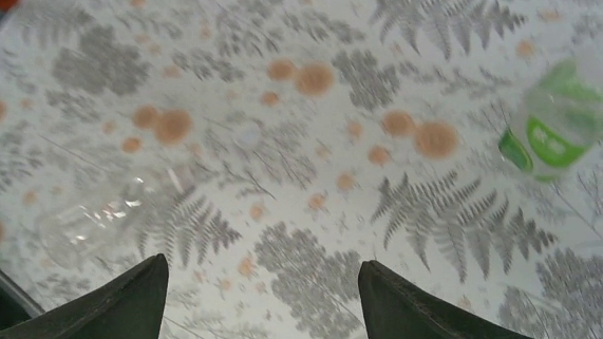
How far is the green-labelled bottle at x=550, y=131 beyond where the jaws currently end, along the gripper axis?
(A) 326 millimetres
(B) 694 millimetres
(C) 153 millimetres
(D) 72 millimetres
(C)

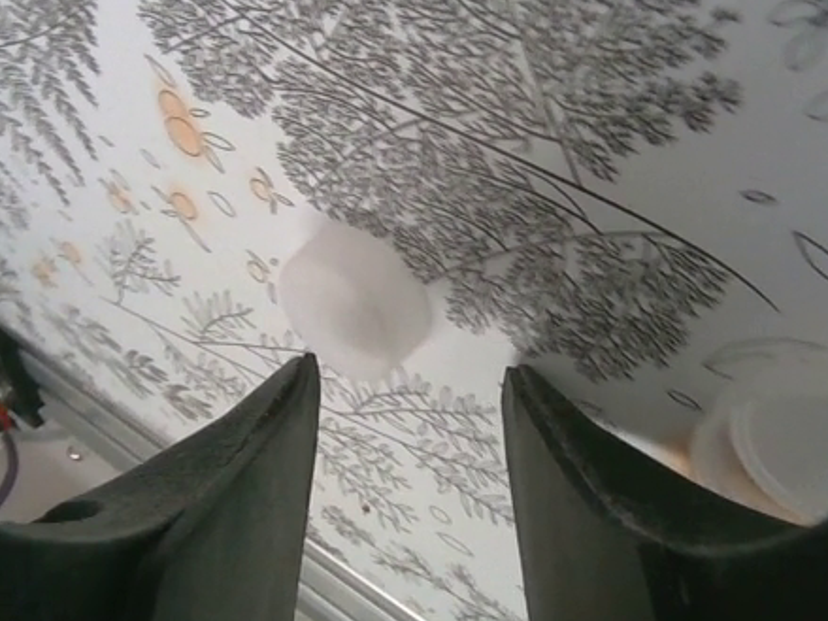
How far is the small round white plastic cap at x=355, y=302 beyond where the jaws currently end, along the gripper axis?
23 millimetres.

